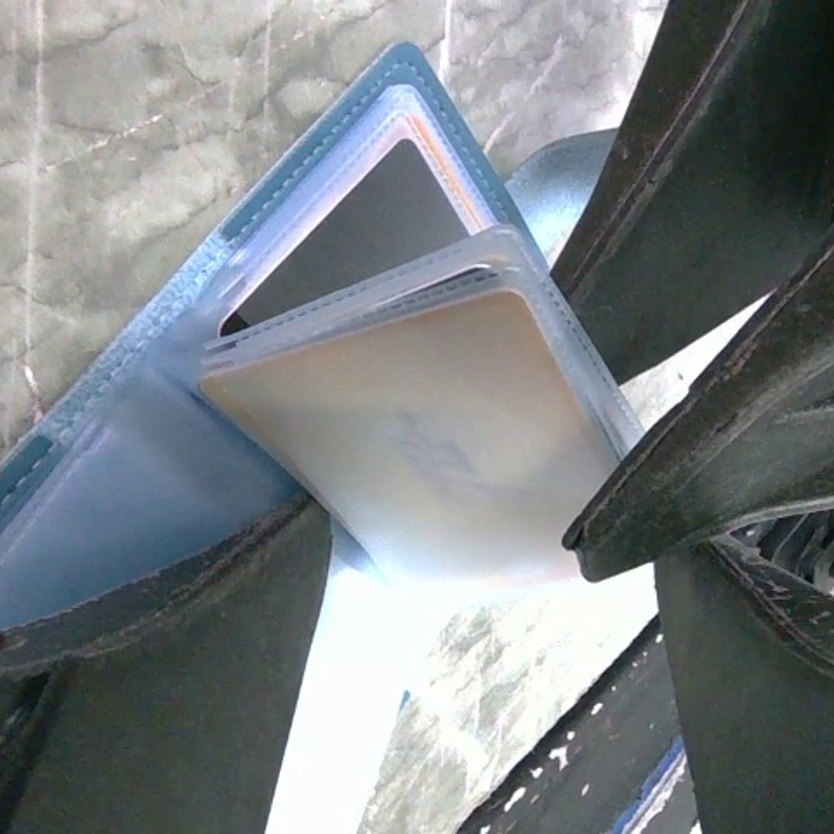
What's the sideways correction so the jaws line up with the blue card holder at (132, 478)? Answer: Approximately 57mm left.
